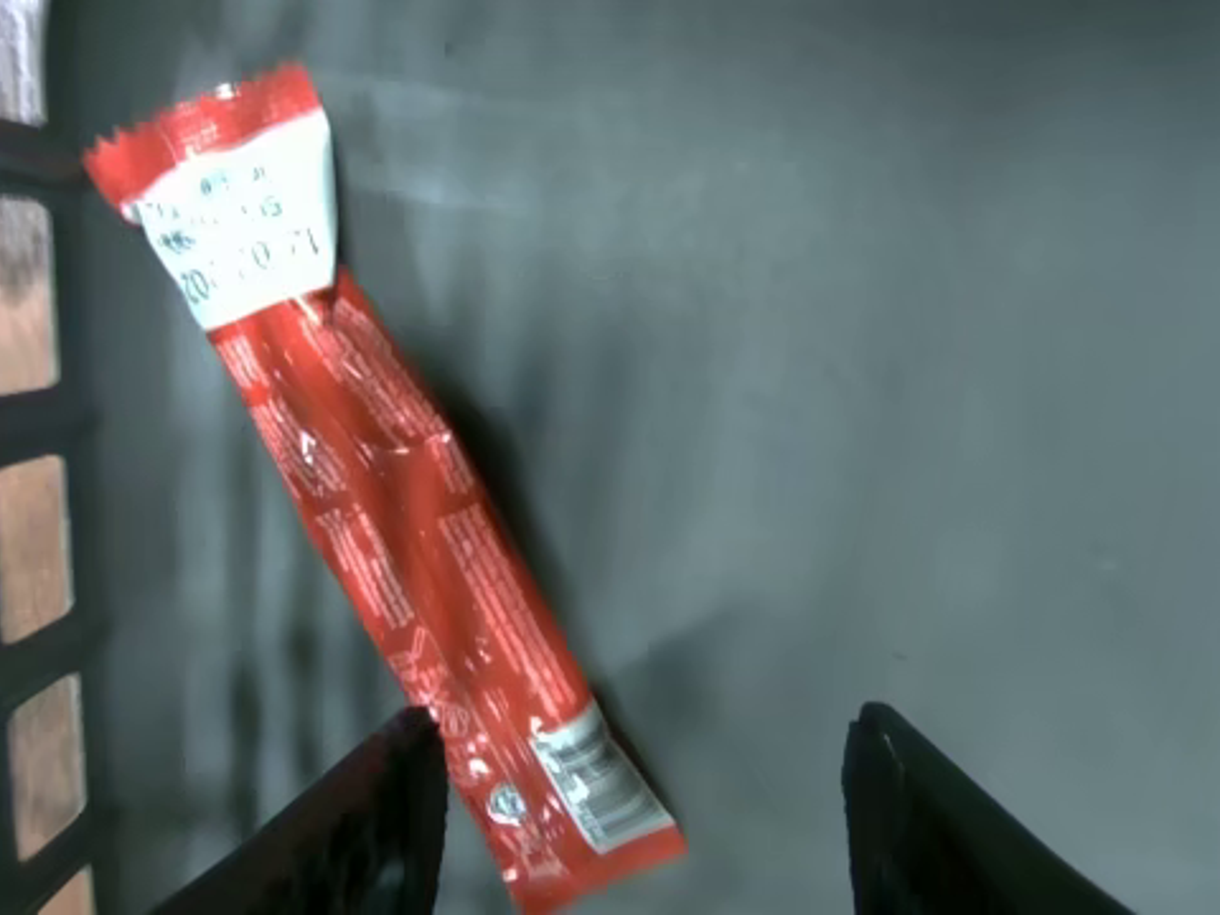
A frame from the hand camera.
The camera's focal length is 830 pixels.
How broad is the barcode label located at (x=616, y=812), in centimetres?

1.3cm wide.

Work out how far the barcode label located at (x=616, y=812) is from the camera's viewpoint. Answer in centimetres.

Estimated at 14.7cm.

